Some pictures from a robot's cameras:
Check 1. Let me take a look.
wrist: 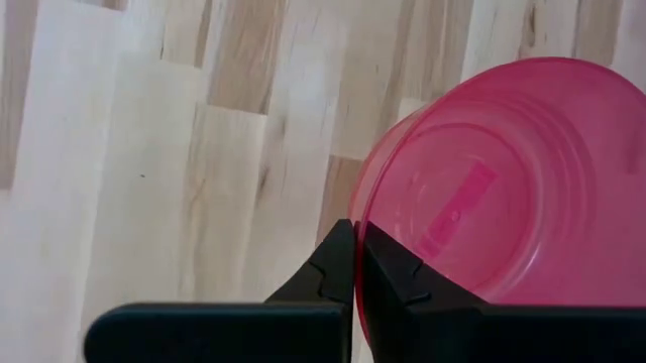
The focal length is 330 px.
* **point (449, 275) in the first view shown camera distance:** 13.8 cm
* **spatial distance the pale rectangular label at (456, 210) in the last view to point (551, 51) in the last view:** 20.5 cm
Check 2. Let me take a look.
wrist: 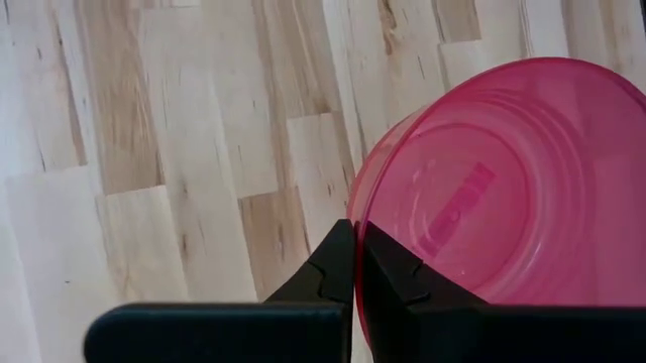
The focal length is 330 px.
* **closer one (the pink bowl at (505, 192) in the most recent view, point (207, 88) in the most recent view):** The pink bowl at (505, 192) in the most recent view
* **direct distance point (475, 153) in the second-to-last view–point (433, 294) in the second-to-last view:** 9.1 cm
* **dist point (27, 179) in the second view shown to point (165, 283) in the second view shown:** 10.7 cm
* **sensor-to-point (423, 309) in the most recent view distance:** 5.5 cm
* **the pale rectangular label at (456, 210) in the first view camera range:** 13.7 cm
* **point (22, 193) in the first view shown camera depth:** 18.6 cm
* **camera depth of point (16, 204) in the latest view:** 20.2 cm
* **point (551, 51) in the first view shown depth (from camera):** 25.4 cm
